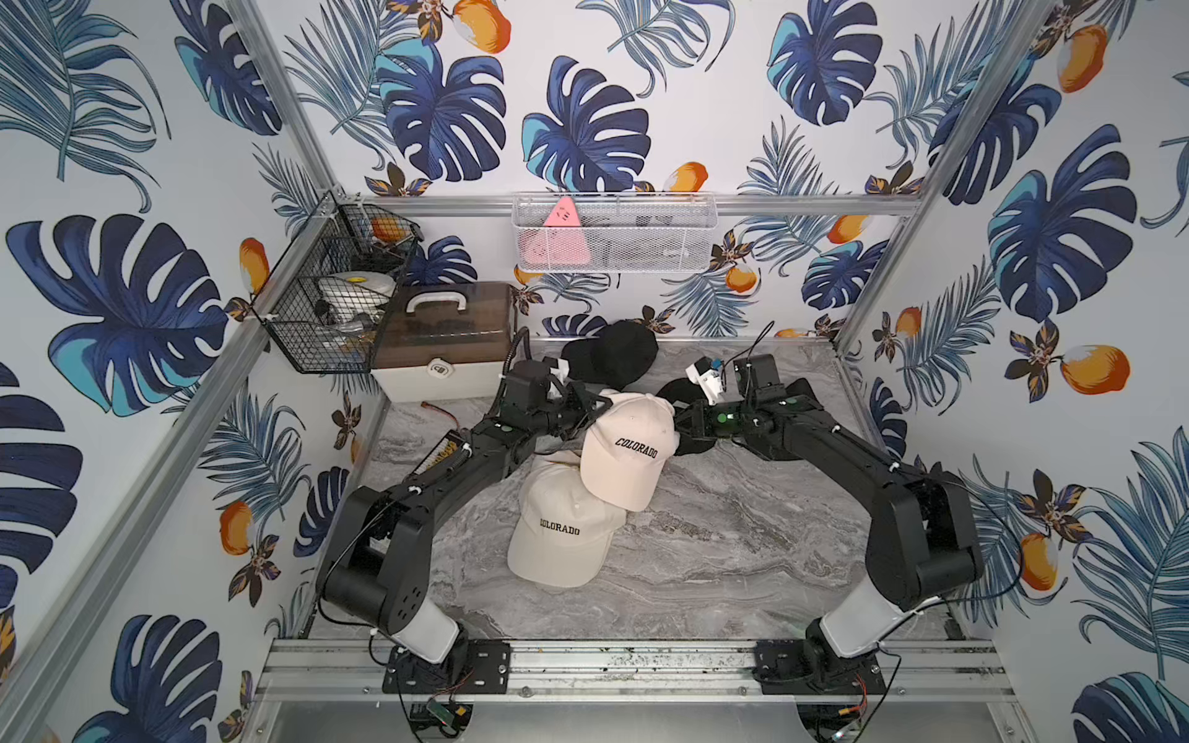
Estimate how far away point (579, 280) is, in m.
1.132
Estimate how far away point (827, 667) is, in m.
0.671
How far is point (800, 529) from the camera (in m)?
0.915
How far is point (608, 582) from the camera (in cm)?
85.3
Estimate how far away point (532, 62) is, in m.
0.766
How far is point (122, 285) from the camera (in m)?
0.530
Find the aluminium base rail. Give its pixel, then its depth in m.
(289, 670), 0.779 m
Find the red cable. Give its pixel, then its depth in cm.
(424, 404), 110.5 cm
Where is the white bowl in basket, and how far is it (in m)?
(363, 298), 0.818 m
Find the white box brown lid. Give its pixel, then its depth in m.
(434, 335), 1.126 m
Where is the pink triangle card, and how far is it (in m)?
(560, 241), 0.905 m
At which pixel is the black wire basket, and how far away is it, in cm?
(328, 309), 85.4 cm
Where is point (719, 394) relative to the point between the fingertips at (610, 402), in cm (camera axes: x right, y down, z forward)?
19.1, -1.6, -3.3
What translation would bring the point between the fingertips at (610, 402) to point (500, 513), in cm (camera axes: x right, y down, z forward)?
-22.2, 22.6, 8.3
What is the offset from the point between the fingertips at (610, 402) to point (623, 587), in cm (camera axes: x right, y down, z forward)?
2.2, 33.8, -0.8
